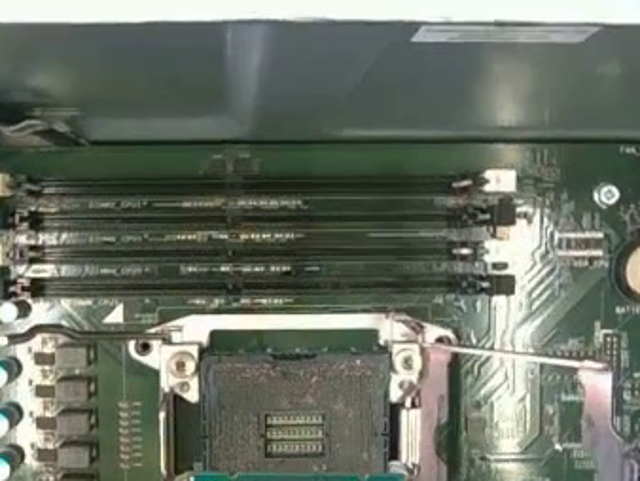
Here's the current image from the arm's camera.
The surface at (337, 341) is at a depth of twenty-four centimetres.
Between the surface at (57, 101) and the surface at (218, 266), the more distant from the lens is the surface at (218, 266).
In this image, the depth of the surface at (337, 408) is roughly twenty-three centimetres.
